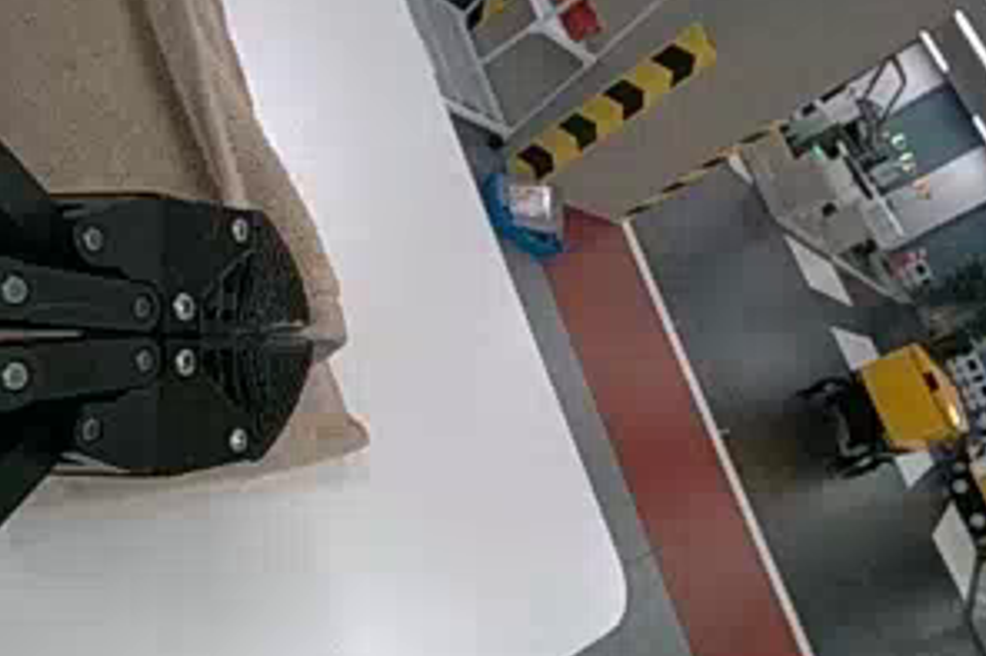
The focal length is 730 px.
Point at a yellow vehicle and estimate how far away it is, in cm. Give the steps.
Pixel: (894, 404)
Endpoints: (837, 430), (951, 385)
Apparent span = sqrt((951 - 837)^2 + (430 - 385)^2) = 123 px
True span ≈ 71.3 cm
Depth = focal length * true span / apparent span = 730 * 71.3 / 123 = 423.2 cm
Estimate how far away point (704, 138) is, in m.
2.71
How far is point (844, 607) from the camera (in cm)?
339.4
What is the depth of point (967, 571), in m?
6.38
